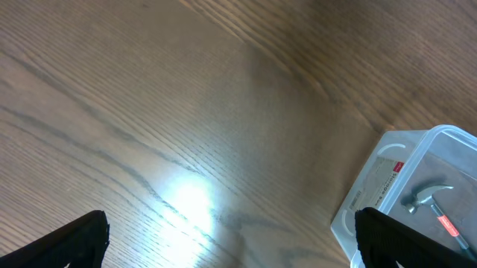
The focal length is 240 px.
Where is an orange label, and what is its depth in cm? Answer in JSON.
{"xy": [444, 220], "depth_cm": 33.3}
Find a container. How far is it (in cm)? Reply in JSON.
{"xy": [418, 158], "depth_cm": 24.0}
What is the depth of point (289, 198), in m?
0.34
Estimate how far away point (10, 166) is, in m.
0.34
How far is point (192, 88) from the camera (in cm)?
33.3
